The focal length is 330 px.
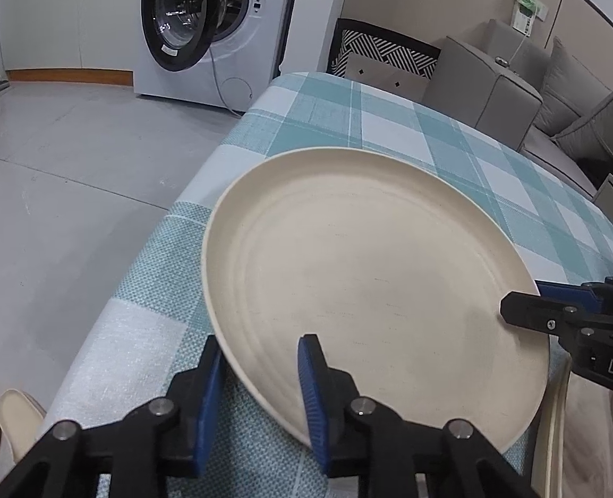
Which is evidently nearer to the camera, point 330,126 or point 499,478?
point 499,478

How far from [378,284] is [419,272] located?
1.24 inches

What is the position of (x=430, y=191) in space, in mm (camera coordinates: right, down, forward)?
(89, -41, 219)

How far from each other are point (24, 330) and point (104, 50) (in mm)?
1346

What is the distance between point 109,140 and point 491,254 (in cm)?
116.7

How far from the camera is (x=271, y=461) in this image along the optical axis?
4.08 inches

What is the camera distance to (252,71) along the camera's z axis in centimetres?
106.4

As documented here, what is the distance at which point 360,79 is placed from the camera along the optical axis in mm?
1512

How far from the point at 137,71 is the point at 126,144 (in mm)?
422

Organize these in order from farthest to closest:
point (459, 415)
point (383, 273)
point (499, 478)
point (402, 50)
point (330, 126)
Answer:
point (402, 50), point (330, 126), point (383, 273), point (459, 415), point (499, 478)

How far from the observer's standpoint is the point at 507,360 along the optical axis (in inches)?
5.89

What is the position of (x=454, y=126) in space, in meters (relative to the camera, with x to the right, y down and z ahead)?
(0.215, -0.173, 0.407)

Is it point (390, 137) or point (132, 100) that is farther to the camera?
point (132, 100)

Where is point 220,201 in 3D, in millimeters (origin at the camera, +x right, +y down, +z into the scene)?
(-40, -23, 148)

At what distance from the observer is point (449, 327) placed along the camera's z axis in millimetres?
163

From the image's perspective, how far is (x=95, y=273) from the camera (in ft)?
2.034

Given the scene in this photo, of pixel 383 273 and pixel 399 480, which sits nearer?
pixel 399 480

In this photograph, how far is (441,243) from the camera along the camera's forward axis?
0.664ft

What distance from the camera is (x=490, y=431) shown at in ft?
0.380

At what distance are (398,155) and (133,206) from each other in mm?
728

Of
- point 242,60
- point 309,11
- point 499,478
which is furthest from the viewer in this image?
point 242,60

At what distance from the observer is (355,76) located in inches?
59.11

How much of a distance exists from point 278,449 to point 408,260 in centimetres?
12.7
